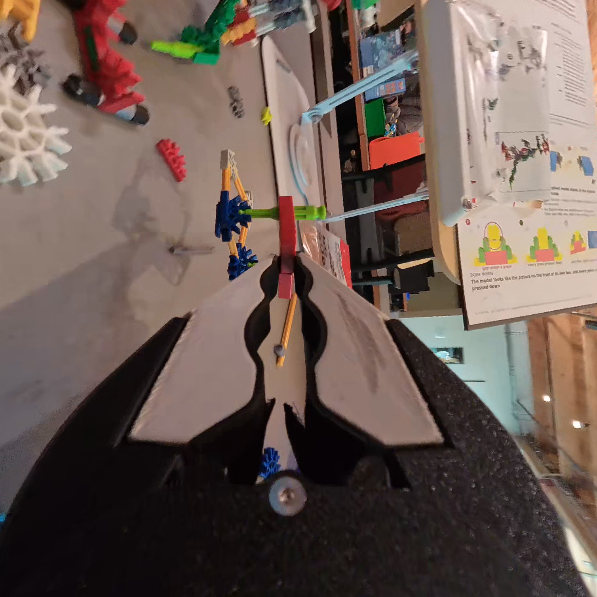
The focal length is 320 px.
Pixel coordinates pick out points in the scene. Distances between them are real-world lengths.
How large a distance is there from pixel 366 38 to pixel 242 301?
2271 mm

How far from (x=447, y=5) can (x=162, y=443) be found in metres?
0.40

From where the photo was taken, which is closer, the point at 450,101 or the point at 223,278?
the point at 223,278

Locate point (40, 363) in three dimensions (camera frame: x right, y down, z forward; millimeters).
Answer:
(-90, 23, 110)

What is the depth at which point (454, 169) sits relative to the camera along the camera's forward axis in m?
0.30

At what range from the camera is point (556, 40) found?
39.3 centimetres

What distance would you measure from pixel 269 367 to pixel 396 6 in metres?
2.32

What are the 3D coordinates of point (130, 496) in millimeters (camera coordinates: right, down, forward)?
(-29, 34, 54)

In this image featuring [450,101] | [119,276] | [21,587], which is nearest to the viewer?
[21,587]

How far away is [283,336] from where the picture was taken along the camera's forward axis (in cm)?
31.3

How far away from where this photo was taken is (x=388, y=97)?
201.5 centimetres

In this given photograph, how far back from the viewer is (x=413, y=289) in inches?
101.21

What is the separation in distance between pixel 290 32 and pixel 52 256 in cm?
45.9

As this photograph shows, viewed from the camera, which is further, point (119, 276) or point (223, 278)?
point (223, 278)

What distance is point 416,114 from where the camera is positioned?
2.12 m

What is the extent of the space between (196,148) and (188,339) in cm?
16.4

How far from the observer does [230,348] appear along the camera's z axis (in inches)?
3.33

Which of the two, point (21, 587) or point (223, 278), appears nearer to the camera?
point (21, 587)

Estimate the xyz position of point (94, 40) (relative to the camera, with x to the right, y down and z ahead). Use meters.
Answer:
(-0.085, -0.107, 0.128)

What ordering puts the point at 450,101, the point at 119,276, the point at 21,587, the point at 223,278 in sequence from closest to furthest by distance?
1. the point at 21,587
2. the point at 119,276
3. the point at 223,278
4. the point at 450,101

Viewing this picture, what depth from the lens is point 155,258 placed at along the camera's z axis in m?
0.16

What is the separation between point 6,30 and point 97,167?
0.05 meters

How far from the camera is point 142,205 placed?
0.518ft
